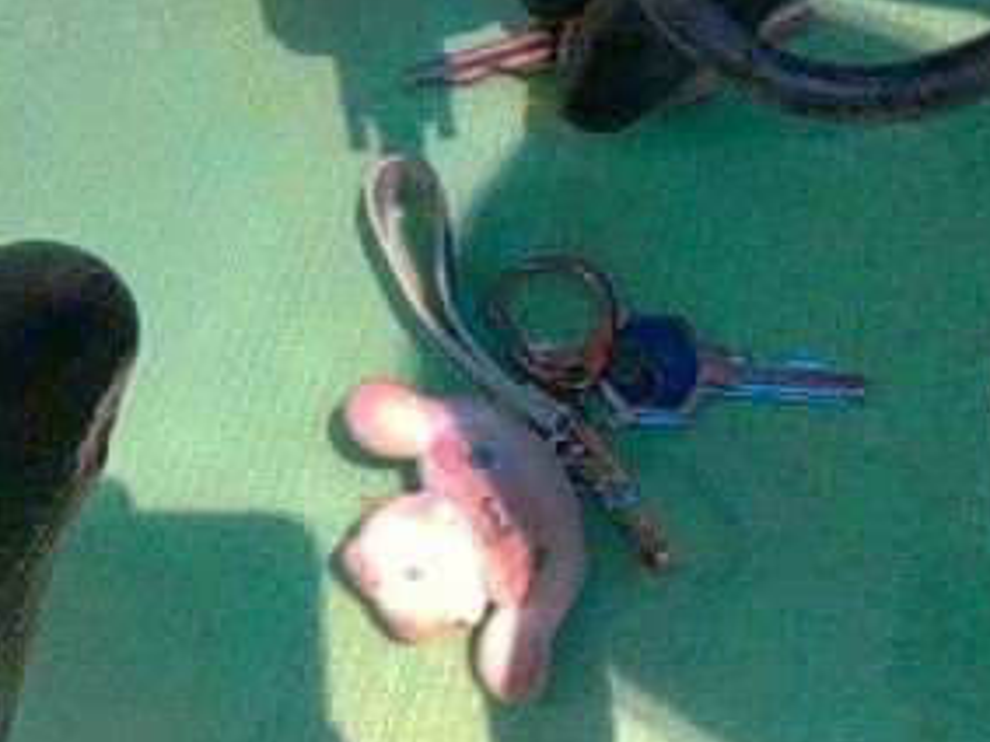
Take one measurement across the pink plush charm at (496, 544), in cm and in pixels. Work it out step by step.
Physical span ≈ 3.7 cm
Opposite edges: (345, 537), (586, 549)
Apparent span = √((586 - 345)² + (549 - 537)²) = 241 px
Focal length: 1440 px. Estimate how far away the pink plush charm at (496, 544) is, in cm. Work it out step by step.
Depth = focal length × physical span / apparent span = 1440 × 3.7 / 241 = 22.1 cm
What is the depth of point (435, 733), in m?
0.218
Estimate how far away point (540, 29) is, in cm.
27.7
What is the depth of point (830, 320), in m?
0.247
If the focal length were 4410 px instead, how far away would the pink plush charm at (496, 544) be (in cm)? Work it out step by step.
Depth = focal length × physical span / apparent span = 4410 × 3.7 / 241 = 67.7 cm
